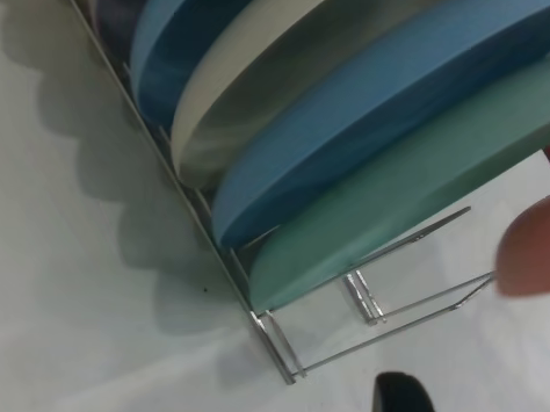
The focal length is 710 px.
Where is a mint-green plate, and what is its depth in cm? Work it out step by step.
Location: (530, 108)
Edges: (407, 137), (448, 203)
Apparent size = sqrt((448 - 407)^2 + (203 - 137)^2) = 78 px
True size: about 2.8 cm
Distance from the camera = focal length * true size / apparent size = 710 * 2.8 / 78 = 25.5 cm
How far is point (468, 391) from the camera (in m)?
0.485
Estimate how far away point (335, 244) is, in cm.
27.3
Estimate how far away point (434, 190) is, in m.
0.246
